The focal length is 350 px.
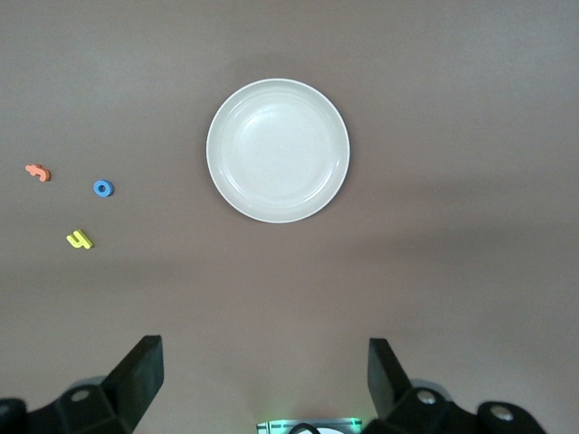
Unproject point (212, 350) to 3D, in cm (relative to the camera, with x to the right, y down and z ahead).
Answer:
(-13.8, 22.8, 60.3)

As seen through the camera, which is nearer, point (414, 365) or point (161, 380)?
point (161, 380)

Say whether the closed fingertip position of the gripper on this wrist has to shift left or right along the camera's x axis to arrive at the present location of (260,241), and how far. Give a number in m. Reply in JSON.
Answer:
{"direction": "left", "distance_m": 0.038}

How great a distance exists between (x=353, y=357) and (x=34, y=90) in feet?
2.096

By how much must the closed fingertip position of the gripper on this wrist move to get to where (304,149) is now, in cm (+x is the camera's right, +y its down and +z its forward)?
(2.9, -15.8, 33.8)

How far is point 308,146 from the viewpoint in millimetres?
500

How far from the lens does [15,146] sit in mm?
511

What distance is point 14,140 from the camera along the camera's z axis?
508 millimetres

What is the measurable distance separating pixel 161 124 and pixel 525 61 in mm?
510

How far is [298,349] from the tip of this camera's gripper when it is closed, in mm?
466

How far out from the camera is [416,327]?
1.914 ft

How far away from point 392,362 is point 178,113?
46.4cm

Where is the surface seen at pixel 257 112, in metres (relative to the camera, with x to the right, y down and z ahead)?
(-0.048, -0.148, 0.488)

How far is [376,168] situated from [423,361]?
13.71 inches

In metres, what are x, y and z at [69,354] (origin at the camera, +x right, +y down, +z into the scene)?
(-0.392, 0.241, 0.611)

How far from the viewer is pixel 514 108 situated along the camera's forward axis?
0.486 metres

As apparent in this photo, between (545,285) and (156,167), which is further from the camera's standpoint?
(545,285)

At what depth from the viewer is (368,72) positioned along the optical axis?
0.477 metres

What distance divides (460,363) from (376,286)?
0.214 metres

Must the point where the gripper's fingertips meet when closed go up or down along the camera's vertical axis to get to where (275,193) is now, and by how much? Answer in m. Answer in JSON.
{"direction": "up", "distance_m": 0.097}

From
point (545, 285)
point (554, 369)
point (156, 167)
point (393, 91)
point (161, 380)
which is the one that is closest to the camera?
point (161, 380)

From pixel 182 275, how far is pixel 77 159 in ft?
0.767

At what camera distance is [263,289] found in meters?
0.569

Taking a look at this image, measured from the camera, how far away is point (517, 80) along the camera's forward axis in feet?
1.562

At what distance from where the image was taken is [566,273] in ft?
1.808

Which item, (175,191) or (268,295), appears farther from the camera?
(268,295)

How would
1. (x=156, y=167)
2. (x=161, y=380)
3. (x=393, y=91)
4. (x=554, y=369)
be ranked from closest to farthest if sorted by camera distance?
1. (x=161, y=380)
2. (x=393, y=91)
3. (x=156, y=167)
4. (x=554, y=369)
